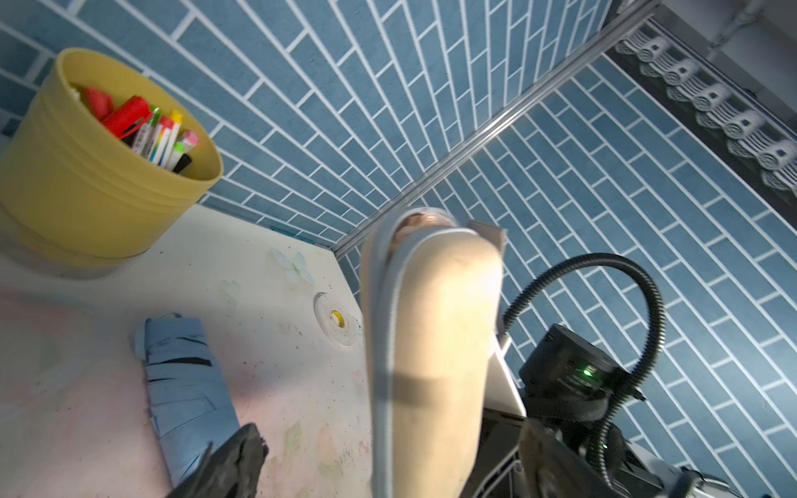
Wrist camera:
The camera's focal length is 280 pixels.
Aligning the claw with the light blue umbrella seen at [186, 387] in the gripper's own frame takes 190 millimetres to the left and 124 millimetres down.
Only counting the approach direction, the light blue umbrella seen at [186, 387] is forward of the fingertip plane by 123 millimetres.
